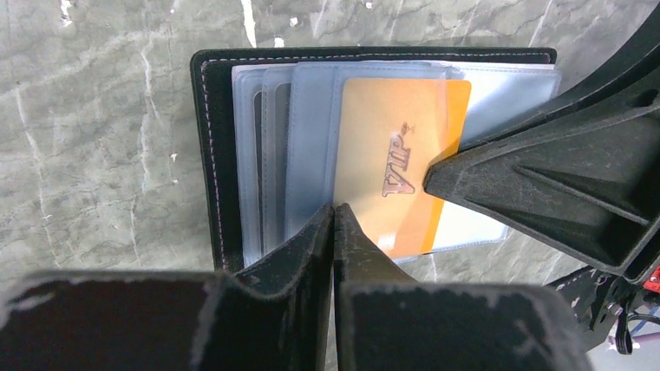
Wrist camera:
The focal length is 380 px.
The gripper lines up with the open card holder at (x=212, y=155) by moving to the left.
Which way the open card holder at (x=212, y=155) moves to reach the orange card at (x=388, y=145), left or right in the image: right.
